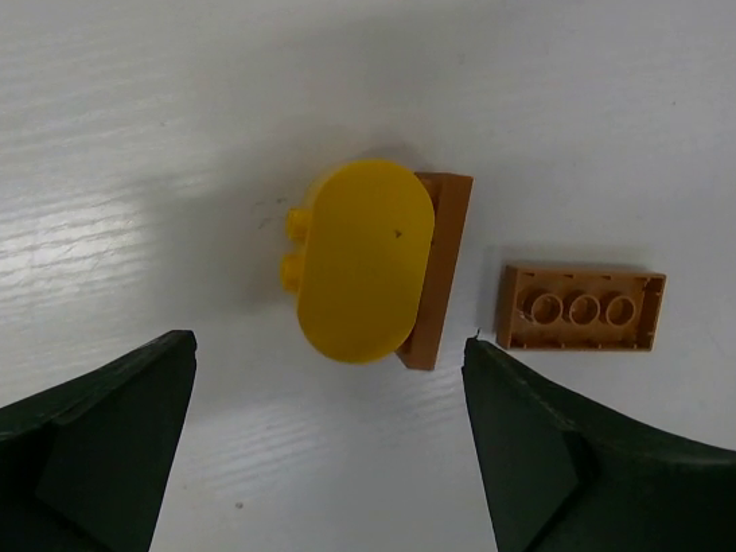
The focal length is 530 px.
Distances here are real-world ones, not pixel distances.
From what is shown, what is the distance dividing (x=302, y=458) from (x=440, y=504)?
0.065 meters

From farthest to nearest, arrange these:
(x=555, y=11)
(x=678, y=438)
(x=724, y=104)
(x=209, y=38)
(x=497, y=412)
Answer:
(x=724, y=104), (x=555, y=11), (x=209, y=38), (x=497, y=412), (x=678, y=438)

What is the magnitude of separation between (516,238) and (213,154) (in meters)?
0.116

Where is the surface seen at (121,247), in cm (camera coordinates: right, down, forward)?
(-8.3, -1.0, 17.5)

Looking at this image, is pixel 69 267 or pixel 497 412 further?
pixel 69 267

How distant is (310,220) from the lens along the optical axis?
158mm

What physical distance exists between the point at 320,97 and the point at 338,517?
163mm

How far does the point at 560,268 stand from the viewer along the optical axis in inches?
8.34

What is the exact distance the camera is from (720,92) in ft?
0.697

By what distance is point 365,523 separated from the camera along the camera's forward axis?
0.216 m

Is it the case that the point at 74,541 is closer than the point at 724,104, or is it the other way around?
the point at 74,541

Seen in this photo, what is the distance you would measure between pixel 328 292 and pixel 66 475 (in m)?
0.093

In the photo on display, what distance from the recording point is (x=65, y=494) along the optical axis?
0.264 feet

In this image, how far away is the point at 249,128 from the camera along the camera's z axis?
0.581 feet

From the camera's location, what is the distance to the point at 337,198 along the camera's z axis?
0.158 meters

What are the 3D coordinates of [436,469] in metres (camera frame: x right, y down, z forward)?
(0.028, 0.080, 0.218)

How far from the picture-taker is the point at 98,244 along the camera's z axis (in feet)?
0.569

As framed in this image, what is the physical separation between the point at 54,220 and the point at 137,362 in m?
0.084

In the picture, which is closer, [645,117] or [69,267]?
[69,267]

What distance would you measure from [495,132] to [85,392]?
16.0cm

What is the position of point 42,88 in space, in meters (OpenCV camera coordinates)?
(-0.102, -0.059, 0.161)

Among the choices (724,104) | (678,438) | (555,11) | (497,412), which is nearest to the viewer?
(678,438)

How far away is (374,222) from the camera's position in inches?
6.35
